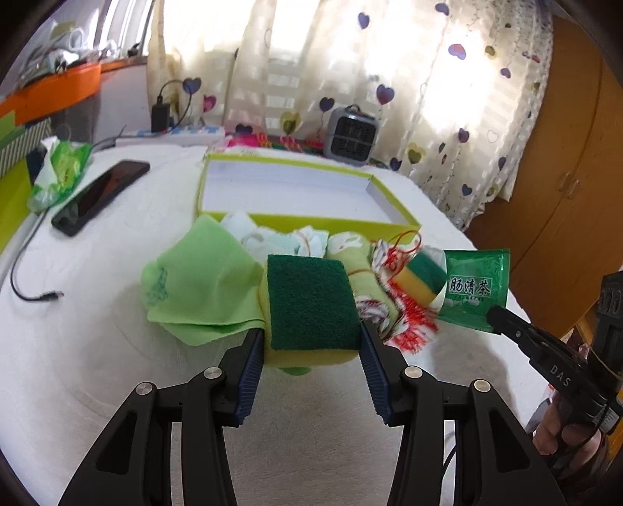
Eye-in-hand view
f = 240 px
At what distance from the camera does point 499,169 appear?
70.6 centimeters
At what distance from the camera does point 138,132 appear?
37.7 centimeters
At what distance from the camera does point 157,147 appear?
34.4 centimeters
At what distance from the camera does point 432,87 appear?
49.9 centimeters
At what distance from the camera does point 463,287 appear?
19.8 centimeters
